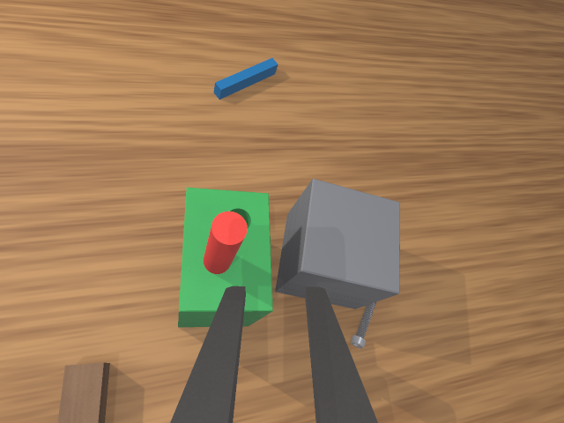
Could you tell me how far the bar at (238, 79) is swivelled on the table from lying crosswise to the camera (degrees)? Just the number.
40
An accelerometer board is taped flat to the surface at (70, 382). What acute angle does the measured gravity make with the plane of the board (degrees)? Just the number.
90
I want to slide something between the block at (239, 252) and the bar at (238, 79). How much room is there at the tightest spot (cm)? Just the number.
11.5
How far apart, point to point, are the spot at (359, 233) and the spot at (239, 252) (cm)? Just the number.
7.5
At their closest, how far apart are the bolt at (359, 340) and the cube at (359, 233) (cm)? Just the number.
0.5
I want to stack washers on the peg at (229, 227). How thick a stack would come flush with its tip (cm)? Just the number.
4.6
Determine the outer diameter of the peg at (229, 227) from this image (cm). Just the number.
1.4
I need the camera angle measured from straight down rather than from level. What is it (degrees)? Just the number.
28
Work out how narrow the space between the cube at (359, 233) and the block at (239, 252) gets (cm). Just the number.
1.8
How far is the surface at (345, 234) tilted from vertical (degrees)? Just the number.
90
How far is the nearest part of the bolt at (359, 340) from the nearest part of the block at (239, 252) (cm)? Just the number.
6.9
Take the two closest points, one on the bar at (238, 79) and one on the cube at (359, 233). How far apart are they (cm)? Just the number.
11.2
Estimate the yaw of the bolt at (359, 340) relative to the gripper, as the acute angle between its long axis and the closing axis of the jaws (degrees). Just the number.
64
